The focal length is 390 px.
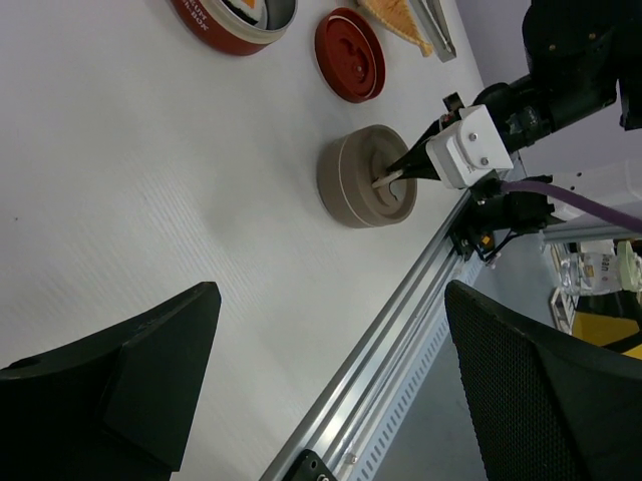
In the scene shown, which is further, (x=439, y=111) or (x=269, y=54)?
(x=439, y=111)

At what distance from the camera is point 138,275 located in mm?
309

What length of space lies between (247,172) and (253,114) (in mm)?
63

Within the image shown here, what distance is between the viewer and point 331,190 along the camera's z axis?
1.441 ft

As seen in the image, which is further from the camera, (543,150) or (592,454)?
(543,150)

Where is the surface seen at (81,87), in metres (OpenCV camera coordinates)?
(-0.184, -0.116, 0.292)

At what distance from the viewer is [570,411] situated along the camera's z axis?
0.071 meters

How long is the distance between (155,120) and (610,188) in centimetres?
57.6

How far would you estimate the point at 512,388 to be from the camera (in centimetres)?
9.4

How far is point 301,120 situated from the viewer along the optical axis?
1.466ft

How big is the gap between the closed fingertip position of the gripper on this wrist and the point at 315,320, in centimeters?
29.4

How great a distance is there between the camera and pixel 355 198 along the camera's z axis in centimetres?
42.2

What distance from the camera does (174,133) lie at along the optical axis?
339 millimetres

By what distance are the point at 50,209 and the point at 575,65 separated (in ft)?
1.256

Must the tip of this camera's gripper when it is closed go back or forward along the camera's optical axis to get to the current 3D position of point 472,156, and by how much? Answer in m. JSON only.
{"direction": "forward", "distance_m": 0.128}

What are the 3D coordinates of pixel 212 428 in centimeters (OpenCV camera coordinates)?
(-9.9, 16.3, 33.9)

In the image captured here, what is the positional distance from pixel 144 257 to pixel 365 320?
10.96 inches

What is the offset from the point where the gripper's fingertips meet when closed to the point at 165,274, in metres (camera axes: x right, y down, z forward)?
(-0.134, 0.008, 0.174)

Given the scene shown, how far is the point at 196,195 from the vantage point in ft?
1.144

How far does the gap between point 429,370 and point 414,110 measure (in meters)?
0.401

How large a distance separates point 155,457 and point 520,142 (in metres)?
0.354

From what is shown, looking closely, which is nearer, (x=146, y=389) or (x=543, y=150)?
(x=146, y=389)

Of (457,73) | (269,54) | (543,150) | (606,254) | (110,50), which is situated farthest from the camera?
(606,254)

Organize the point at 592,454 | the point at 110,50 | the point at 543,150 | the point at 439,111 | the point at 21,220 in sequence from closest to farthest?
the point at 592,454, the point at 21,220, the point at 110,50, the point at 439,111, the point at 543,150

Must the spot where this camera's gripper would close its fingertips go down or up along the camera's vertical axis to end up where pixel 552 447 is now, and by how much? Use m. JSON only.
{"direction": "down", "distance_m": 0.022}

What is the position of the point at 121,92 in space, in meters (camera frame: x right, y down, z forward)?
(-0.164, -0.119, 0.311)

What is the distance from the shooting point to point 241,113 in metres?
0.389
